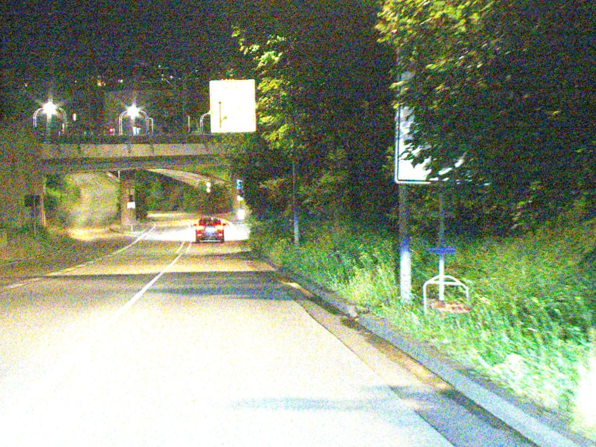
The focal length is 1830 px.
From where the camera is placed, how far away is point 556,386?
13150mm

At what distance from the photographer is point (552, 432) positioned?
481 inches

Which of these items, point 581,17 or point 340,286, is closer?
point 581,17

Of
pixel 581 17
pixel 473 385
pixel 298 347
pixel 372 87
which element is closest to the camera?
pixel 473 385

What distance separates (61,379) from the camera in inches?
705

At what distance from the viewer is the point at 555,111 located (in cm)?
1781

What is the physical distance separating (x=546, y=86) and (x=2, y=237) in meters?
63.7

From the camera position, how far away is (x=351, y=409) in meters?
15.3

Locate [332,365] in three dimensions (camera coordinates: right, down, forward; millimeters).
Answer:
(373, 1536, 20025)

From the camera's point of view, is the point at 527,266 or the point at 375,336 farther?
the point at 527,266

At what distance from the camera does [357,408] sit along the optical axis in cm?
1539

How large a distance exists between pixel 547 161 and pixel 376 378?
9.23ft

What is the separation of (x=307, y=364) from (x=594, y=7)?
16.0ft

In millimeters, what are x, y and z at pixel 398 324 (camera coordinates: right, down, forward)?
(1347, 1353, 24761)

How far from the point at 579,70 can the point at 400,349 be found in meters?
7.19

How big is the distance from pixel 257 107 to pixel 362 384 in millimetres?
55104

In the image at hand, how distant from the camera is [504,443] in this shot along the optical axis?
12761 mm

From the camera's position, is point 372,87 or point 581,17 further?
point 372,87

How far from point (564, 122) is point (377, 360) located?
173 inches

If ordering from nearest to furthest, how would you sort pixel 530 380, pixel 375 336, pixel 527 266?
1. pixel 530 380
2. pixel 375 336
3. pixel 527 266

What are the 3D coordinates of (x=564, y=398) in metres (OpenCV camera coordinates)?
(1.88, 1.23, 13.04)

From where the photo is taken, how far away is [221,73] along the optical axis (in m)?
71.8

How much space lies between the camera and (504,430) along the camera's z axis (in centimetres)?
1382
